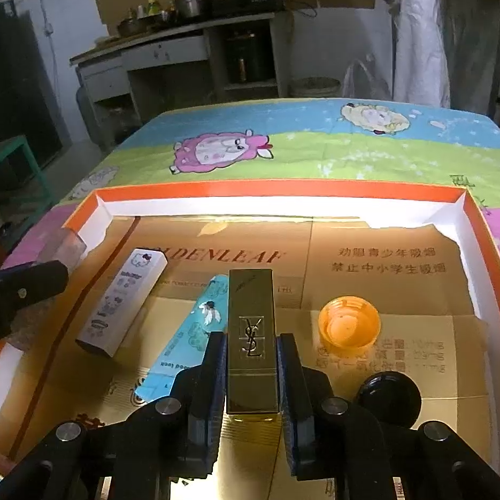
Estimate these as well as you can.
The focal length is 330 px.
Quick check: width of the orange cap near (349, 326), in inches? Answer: Best guess: 1.2 inches.
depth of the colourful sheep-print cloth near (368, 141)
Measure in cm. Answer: Somewhere near 32.5 centimetres.
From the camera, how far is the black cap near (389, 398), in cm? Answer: Roughly 12.5 centimetres from the viewpoint.
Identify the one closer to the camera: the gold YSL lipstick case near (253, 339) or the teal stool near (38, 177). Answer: The gold YSL lipstick case, I think.
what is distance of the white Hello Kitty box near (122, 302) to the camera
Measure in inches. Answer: Its depth is about 7.2 inches.
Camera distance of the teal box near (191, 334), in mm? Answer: Around 162 millimetres.
